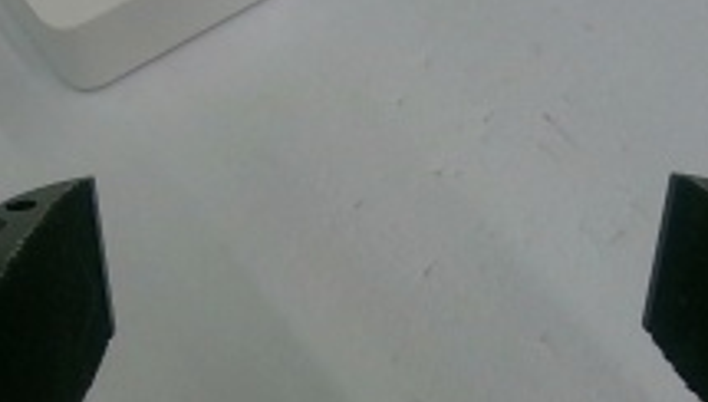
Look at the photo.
What's the depth to the spot at (179, 331)? Answer: Around 19.0 cm
What distance separates the spot at (301, 140) from the camera? Answer: Around 22.2 cm
What's the distance to the spot at (627, 245) from the camera position? Answer: Around 21.5 cm
Hey, which is nearer the camera, the spot at (367, 238) or the spot at (321, 41)? Answer: The spot at (367, 238)
